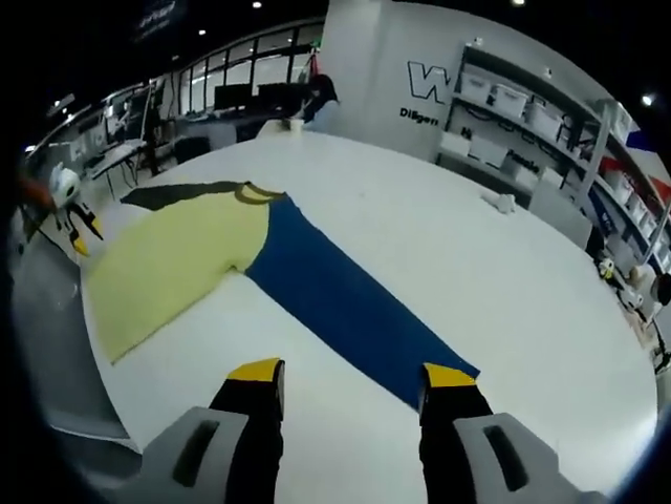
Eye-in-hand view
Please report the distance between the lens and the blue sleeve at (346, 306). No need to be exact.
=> 0.26m
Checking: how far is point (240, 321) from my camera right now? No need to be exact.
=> 0.23m
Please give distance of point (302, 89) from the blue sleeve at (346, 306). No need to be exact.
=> 2.80m
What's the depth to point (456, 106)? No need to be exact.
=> 1.77m
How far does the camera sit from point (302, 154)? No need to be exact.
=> 0.70m
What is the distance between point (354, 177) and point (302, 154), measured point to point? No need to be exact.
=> 0.26m
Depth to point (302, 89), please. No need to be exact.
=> 2.02m
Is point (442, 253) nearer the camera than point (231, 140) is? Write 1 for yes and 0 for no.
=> 1
